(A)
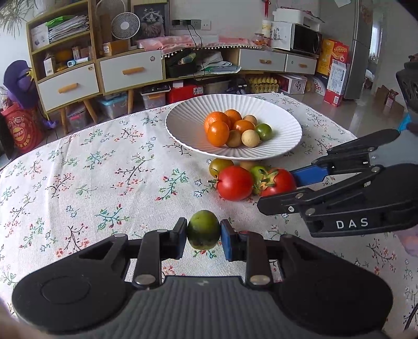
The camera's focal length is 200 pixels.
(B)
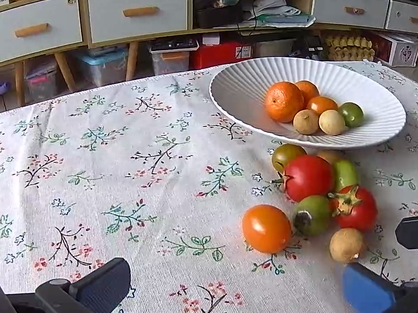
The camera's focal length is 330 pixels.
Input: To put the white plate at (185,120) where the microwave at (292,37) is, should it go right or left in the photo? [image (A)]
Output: right
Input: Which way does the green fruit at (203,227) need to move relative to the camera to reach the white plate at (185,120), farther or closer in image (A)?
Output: farther
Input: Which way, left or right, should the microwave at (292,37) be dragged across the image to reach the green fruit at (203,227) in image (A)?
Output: left
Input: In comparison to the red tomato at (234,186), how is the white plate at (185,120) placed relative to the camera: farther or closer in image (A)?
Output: farther
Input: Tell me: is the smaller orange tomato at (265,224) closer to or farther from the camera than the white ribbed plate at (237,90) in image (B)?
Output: closer
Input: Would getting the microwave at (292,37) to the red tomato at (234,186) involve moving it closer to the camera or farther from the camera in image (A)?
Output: closer
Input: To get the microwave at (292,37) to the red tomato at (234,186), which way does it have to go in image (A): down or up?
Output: down
